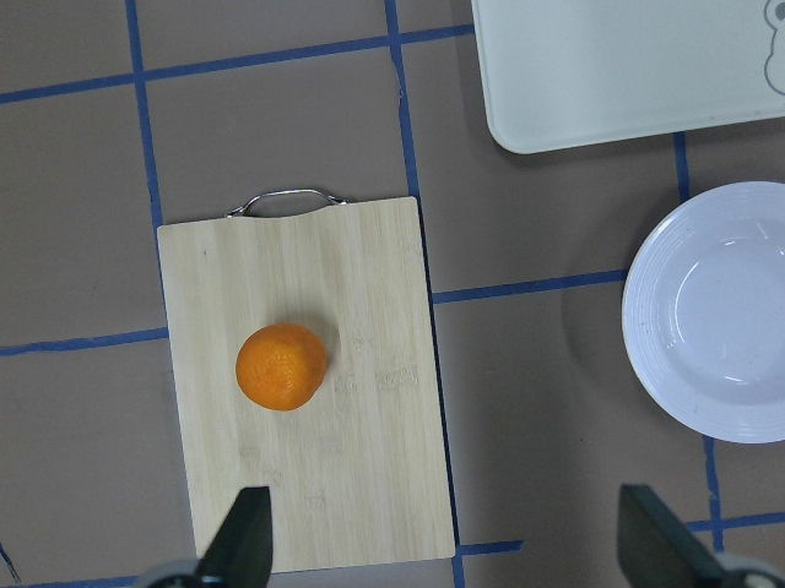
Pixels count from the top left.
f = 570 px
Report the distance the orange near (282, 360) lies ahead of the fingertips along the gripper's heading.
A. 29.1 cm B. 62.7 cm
A
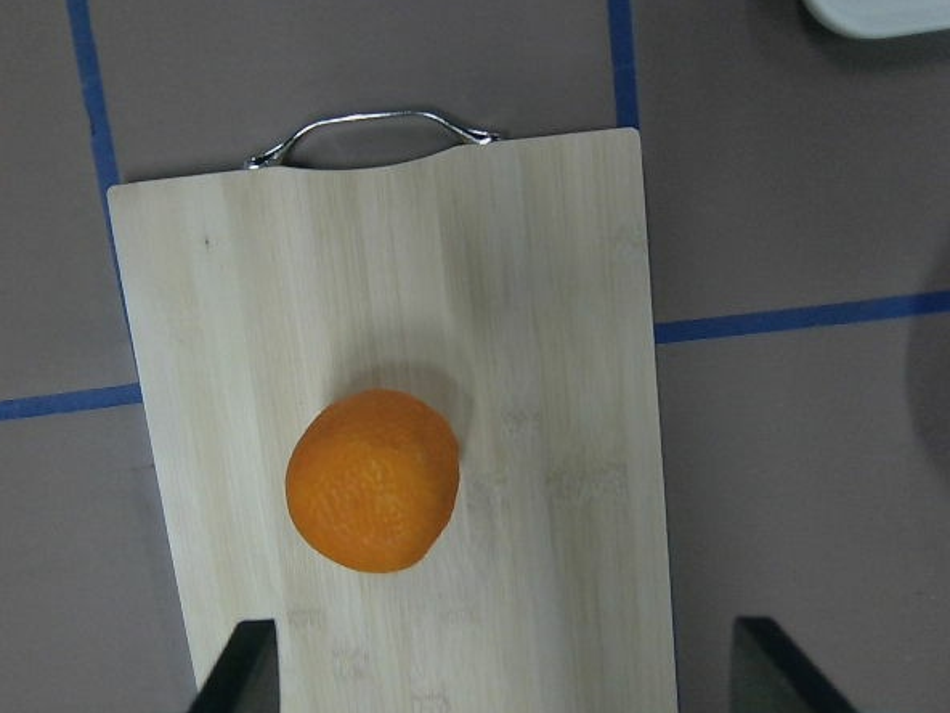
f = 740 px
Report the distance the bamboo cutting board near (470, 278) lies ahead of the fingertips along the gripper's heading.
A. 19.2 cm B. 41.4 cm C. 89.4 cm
A
